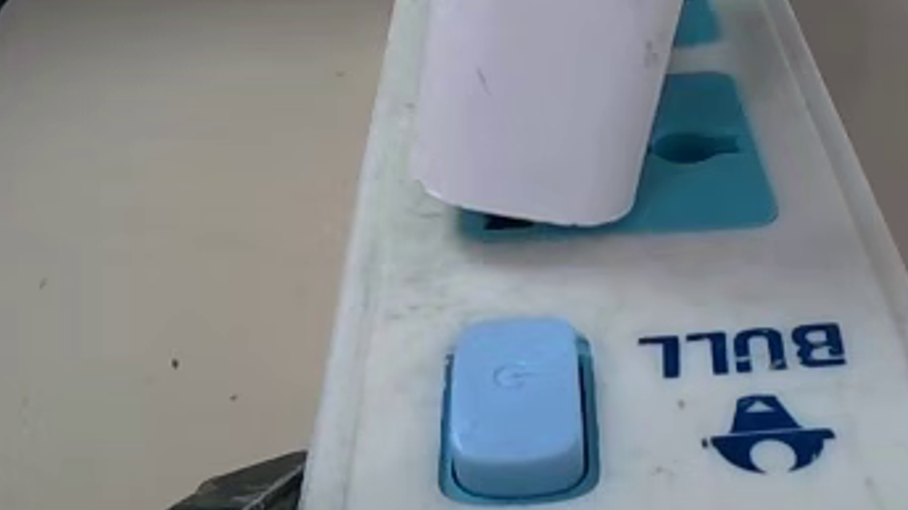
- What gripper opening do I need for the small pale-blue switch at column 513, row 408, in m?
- 0.012m
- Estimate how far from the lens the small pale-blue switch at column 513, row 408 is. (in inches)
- 3.3in
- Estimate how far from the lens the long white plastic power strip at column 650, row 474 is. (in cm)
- 8.3cm
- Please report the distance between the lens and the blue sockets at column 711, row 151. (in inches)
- 4.6in
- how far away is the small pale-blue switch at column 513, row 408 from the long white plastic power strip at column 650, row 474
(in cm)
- 1.2cm
